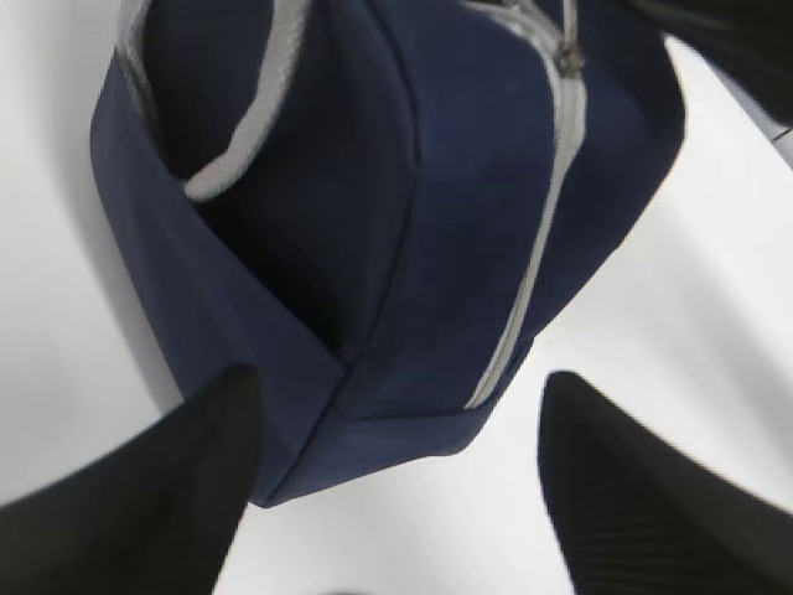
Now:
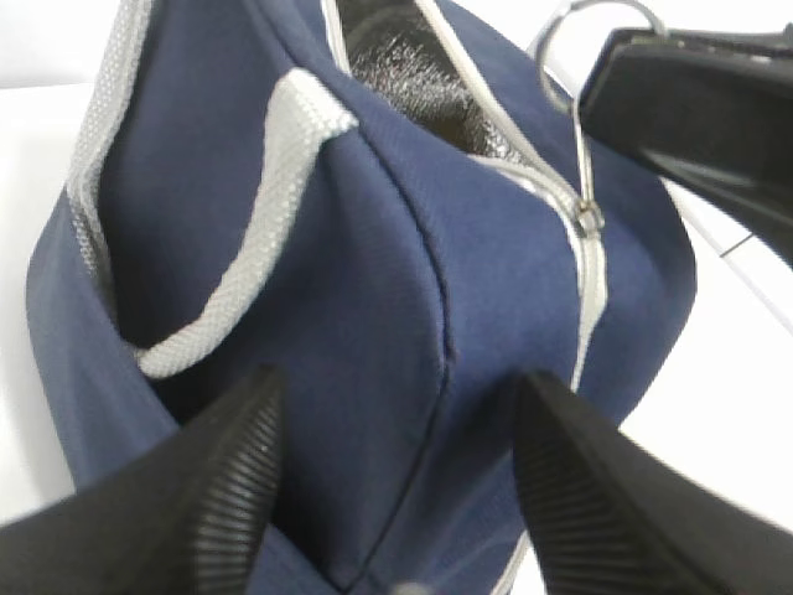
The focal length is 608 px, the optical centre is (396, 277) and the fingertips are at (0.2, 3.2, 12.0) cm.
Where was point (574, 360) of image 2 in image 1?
[547, 186]
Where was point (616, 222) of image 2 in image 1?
[606, 70]
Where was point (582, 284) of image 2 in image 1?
[559, 119]
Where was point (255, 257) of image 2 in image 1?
[269, 91]
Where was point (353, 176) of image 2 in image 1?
[345, 12]
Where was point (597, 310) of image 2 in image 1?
[574, 144]
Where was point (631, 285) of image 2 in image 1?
[613, 125]
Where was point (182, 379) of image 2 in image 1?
[219, 201]
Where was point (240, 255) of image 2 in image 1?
[258, 90]
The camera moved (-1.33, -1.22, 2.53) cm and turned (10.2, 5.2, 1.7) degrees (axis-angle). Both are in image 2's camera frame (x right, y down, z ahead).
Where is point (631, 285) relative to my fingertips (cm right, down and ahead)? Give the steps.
Match in image 1: (613, 125)
Lens distortion: small
Without the rotation = (613, 125) rotated by (-10.2, -5.2, -1.7) degrees = (545, 234)
Parallax in x = 545 − 631 = -86 px
Pixels from centre = 545 − 396 = 149 px
Depth = (focal length × move right − pixels from centre × move ahead) ÷ parallax = (608 × (-1.33) − 149 × 2.53) ÷ (-86) = (-808.64 − 376.97) ÷ (-86) = -1185.61 ÷ (-86) = 13.8 cm
Right of the camera = (x − centre x) × depth ÷ focal length = (631 − 396) × 13.8 ÷ 608 = 5.3 cm
Down from the camera = (y − centre y) × depth ÷ focal length = (285 − 277) × 13.8 ÷ 608 = 0.2 cm
From the fingertips = (right, down, depth) − fingertips = (5.3, 0.2, 13.8) − (0.2, 3.2, 12.0) = (5.1, -3.0, 1.8) cm
Would the fingertips close on that exact spot? no
